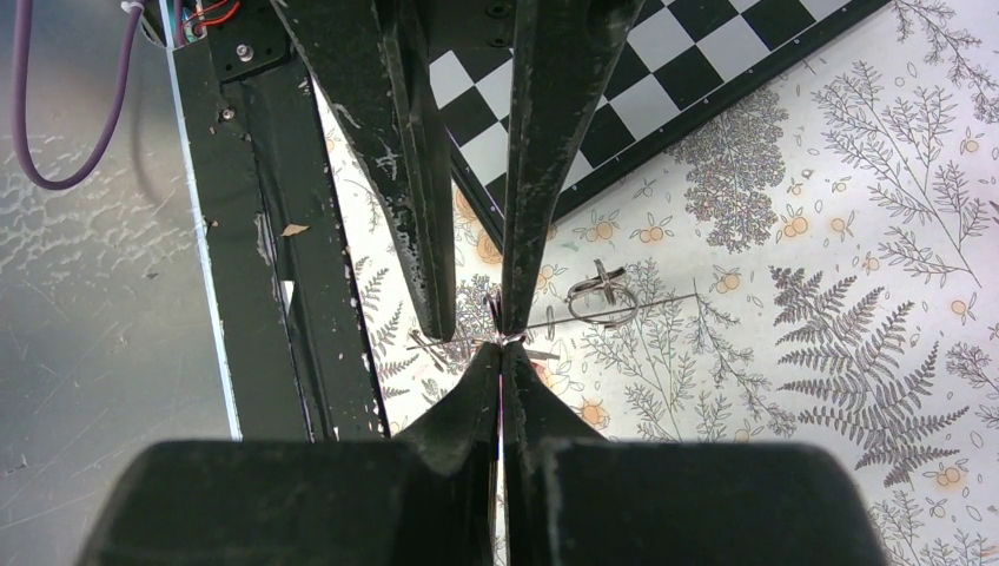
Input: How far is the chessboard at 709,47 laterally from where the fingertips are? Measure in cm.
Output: Right: 14.3 cm
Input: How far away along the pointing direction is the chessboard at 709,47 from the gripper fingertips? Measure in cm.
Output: 27.2 cm
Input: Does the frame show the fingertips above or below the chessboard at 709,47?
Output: Below
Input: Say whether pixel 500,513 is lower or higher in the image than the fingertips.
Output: Lower
